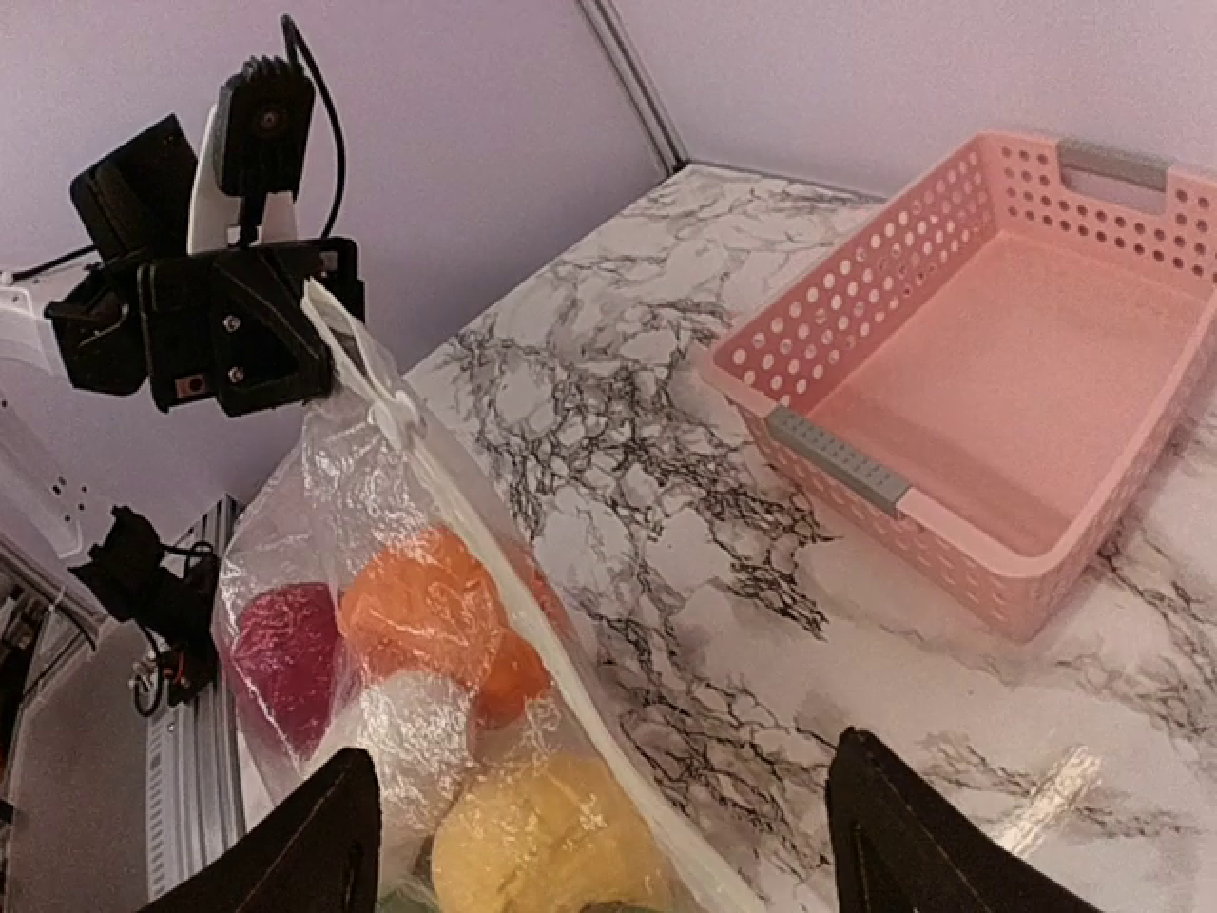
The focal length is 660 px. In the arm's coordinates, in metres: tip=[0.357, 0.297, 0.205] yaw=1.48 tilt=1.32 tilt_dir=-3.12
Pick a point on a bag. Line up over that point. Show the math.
Bag: at (409, 628)
Where the gripper would land: (797, 906)
Error right in the image ≈ -0.073 m
Error up in the image ≈ 0.068 m
Image right, in the arm's axes = (cos(yaw), sin(yaw)) = (cos(1.48), sin(1.48)) = (0.091, 0.996)
Image up, in the arm's axes = (-sin(yaw), cos(yaw)) = (-0.996, 0.091)
Move = error right × image right + error up × image up = -0.073 × (0.091, 0.996) + 0.068 × (-0.996, 0.091) = (-0.074, -0.067) m
Goal = tip + move = (0.357, 0.297) + (-0.074, -0.067) = (0.283, 0.230) m
Distance to move = √((-0.074)² + (-0.067)²) = 0.100 m
Already lined up (within 0.02 m)? 0.100 ≥ 0.02, so no
